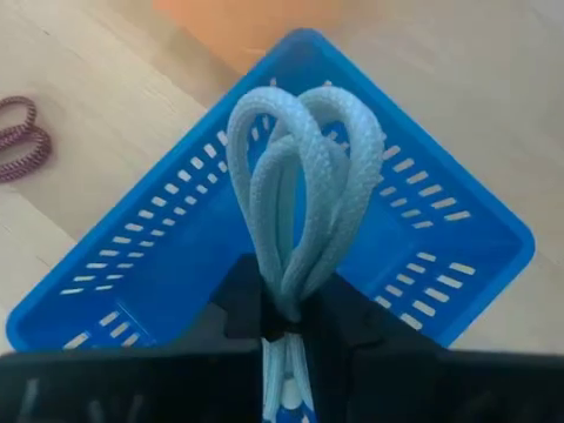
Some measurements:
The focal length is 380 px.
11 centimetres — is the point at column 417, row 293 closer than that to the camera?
no
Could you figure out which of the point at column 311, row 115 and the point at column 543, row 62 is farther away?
the point at column 543, row 62
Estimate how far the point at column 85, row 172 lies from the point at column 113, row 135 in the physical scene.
about 2.3 centimetres
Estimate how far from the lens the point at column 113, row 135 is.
about 18.2 centimetres
